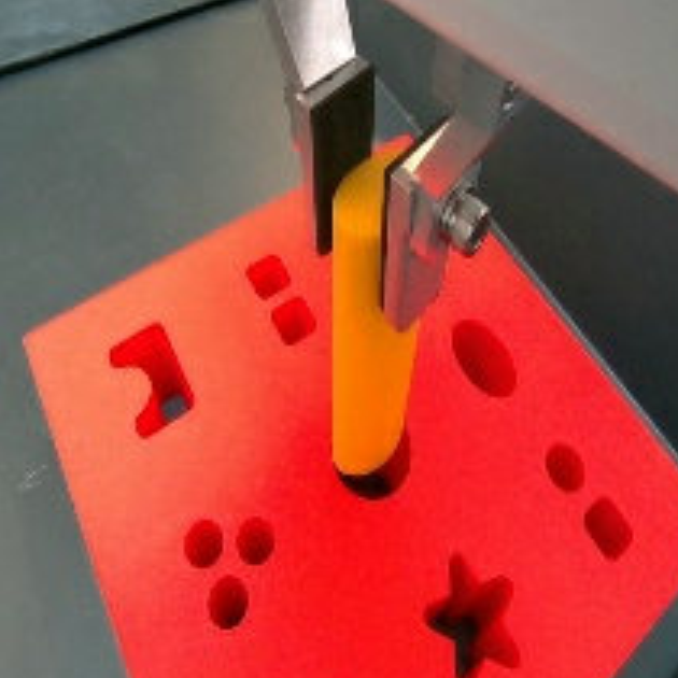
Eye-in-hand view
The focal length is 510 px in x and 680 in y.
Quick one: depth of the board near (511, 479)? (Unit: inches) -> about 9in
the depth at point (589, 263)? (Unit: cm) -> about 31cm
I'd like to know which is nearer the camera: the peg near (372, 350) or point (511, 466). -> the peg near (372, 350)
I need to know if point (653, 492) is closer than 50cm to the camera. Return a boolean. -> true
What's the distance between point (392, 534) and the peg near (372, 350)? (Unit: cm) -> about 7cm
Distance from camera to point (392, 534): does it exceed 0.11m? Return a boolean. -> true
